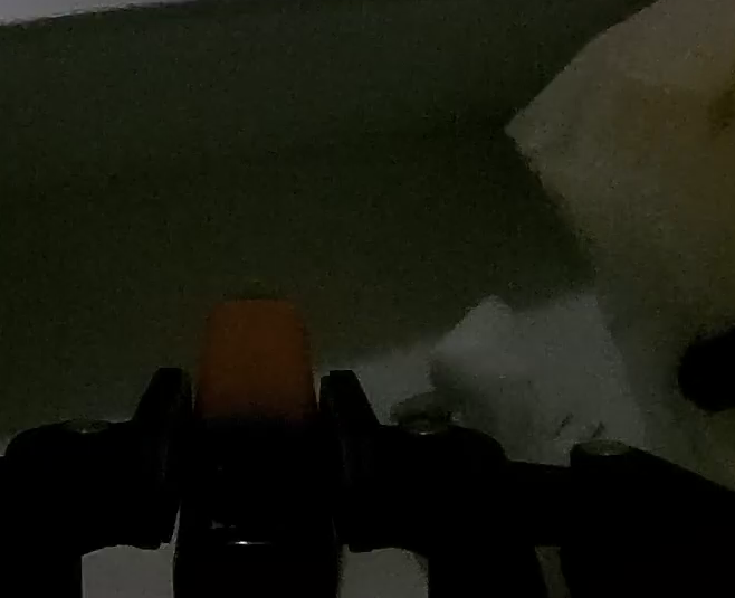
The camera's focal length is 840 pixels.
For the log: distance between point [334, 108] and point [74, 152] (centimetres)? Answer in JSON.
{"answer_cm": 10.9}
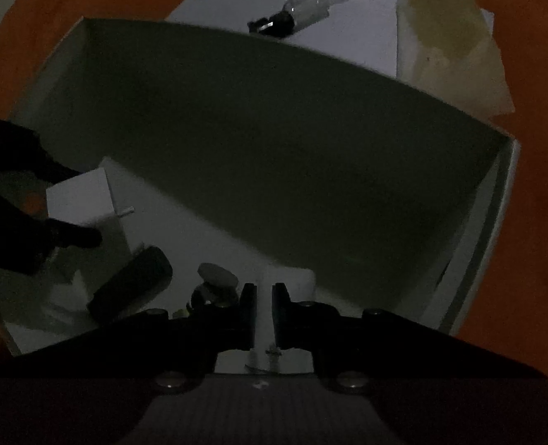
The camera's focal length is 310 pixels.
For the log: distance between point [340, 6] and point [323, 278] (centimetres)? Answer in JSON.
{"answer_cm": 25.7}
